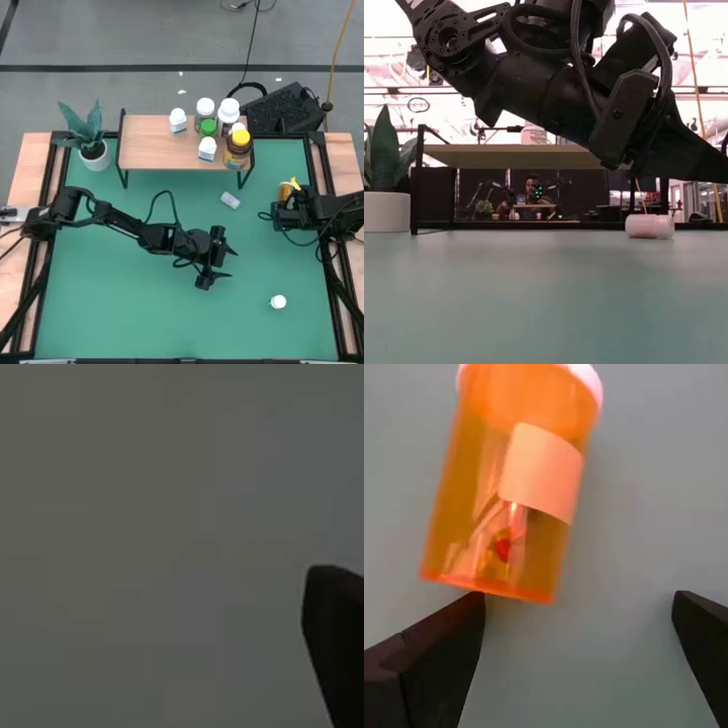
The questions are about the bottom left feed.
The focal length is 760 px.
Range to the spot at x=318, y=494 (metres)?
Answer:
0.193
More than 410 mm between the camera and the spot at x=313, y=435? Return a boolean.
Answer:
false
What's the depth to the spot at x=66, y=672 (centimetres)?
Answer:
16.6
